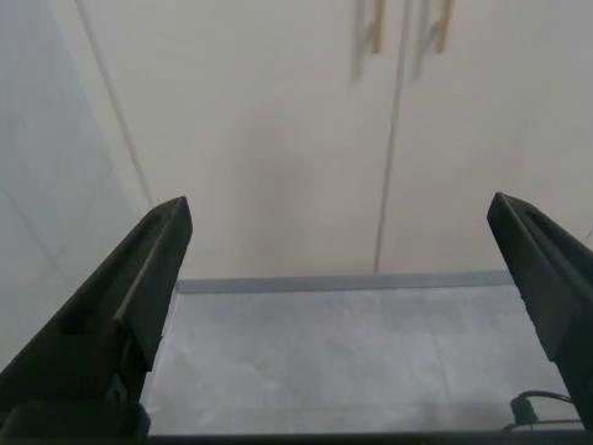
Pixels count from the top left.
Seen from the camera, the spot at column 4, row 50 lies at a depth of 17.6 in.
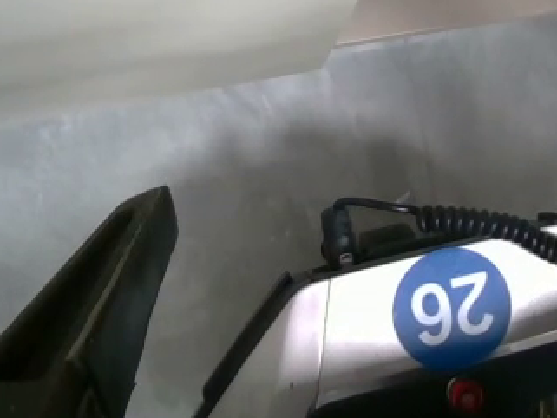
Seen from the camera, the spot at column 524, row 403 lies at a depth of 17.5 in.
